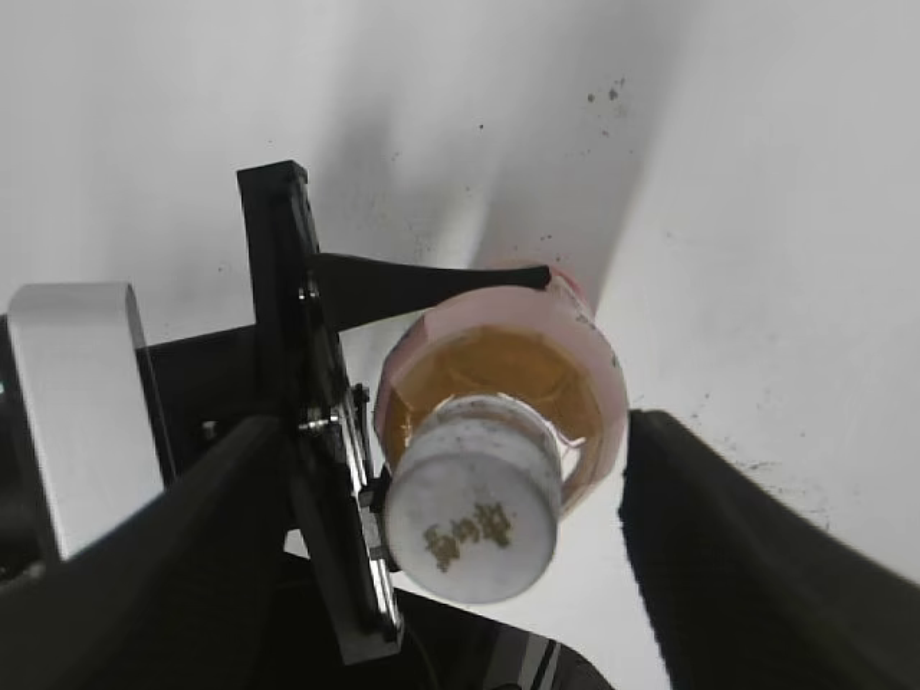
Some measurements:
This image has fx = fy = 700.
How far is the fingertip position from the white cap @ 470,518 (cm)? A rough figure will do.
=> 1 cm
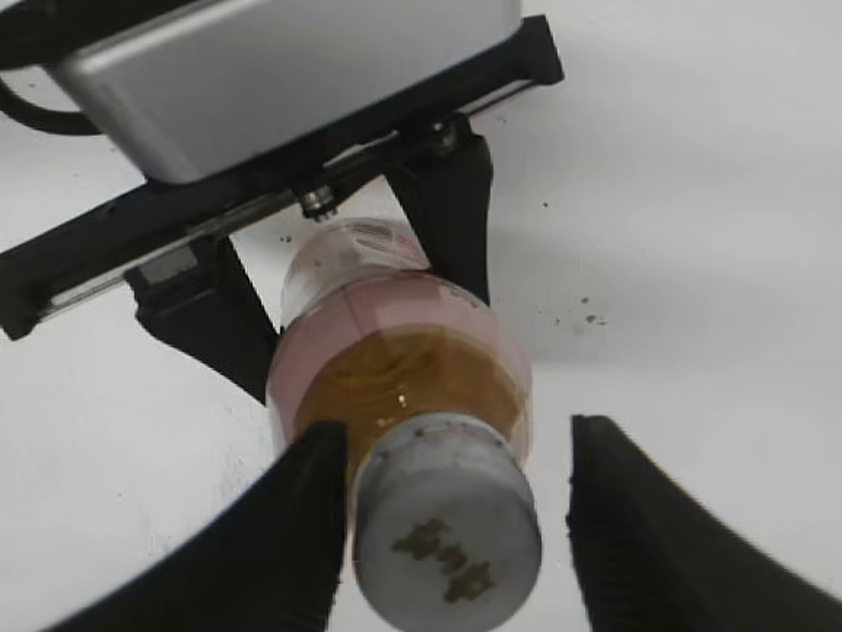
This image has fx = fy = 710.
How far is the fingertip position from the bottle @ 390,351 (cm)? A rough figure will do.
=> 3 cm
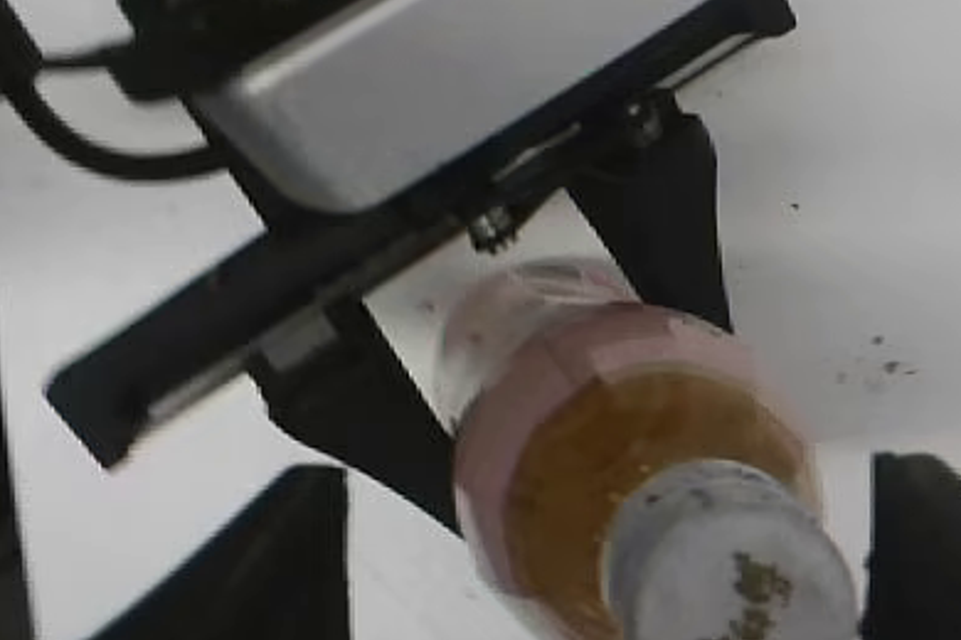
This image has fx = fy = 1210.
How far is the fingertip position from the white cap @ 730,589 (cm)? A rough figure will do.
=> 3 cm
